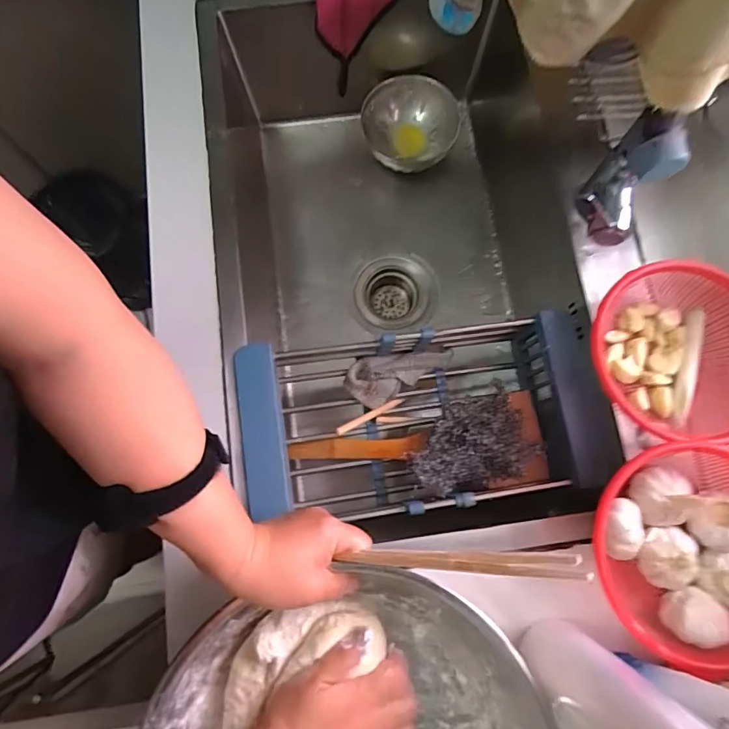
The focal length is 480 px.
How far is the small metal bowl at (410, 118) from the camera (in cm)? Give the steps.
Endpoints: (361, 121), (461, 121)
Real size: about 14.9 cm
Size in the image = 461 - 361 = 100 px
Depth = focal length * real size / size in the image = 480 * 14.9 / 100 = 71.5 cm
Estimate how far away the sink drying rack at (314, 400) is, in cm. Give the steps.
Endpoints: (240, 455), (612, 412)
Real size: about 41.1 cm
Size in the image = sqrt((612 - 240)^2 + (455 - 412)^2) = 374 px
Depth = focal length * real size / size in the image = 480 * 41.1 / 374 = 52.7 cm
